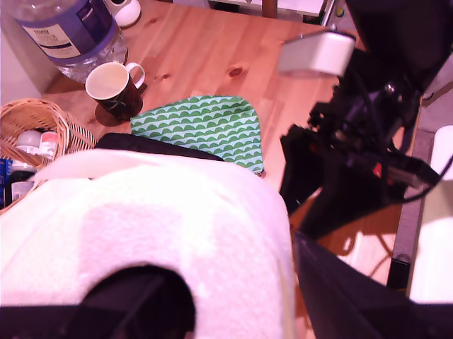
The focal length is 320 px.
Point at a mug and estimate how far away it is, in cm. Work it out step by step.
Pixel: (110, 85)
Endpoints: (115, 62), (115, 116)
Apparent size = 116 - 62 = 54 px
True size: about 9.9 cm
Depth = focal length * true size / apparent size = 320 * 9.9 / 54 = 58.7 cm
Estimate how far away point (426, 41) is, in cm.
21.4
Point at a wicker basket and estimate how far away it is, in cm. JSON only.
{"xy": [24, 114], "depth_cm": 56.2}
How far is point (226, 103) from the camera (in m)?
0.551
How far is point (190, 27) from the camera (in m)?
0.715
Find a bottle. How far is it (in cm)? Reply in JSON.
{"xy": [78, 33], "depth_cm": 56.6}
